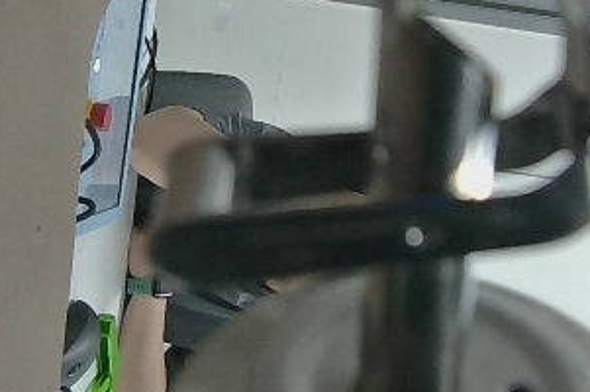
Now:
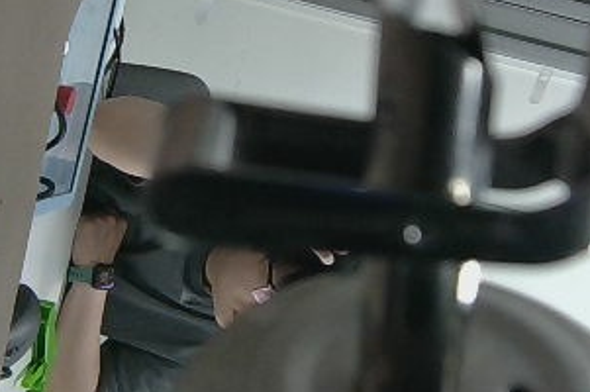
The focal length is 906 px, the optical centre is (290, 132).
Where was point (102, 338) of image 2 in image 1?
[166, 346]
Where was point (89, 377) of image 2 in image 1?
[156, 386]
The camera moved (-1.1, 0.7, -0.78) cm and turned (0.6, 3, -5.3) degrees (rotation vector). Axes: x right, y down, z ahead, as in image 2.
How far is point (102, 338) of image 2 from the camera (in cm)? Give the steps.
In image 1: (166, 346)
Lens distortion: small
With the camera's turn undone = (166, 346) rotated by (-0.6, -3, 5.3) degrees = (97, 343)
Disparity in x = 97 − 102 = -5 px, too small to triangulate
Estimated depth ≈ 143.9 cm
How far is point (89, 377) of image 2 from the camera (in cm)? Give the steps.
In image 1: (156, 386)
Lens distortion: small
With the camera's turn undone = (156, 386) rotated by (-0.6, -3, 5.3) degrees = (83, 383)
Disparity in x = 83 − 89 = -6 px, too small to triangulate
Estimated depth ≈ 135.4 cm
